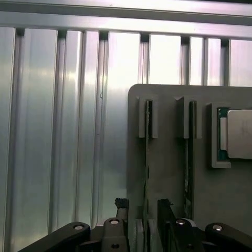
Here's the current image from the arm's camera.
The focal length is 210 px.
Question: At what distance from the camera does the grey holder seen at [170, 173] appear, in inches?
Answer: 7.3 in

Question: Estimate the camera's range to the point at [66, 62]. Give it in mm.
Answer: 200 mm

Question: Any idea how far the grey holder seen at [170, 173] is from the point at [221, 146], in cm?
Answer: 5.0 cm

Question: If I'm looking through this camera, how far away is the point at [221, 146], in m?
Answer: 0.176 m

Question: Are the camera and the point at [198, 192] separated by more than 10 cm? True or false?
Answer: true

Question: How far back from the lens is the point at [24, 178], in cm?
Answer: 19.4 cm

